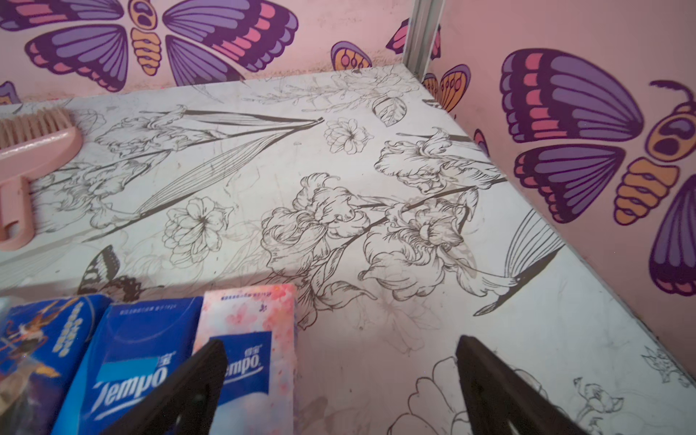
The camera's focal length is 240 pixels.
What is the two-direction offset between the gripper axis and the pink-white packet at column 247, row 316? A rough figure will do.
The alignment correction needed for the pink-white packet at column 247, row 316 in the tool frame is 5 cm to the left and 2 cm down.

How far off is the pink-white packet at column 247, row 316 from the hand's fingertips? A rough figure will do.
Right now, the pink-white packet at column 247, row 316 is 7 cm from the gripper tips.

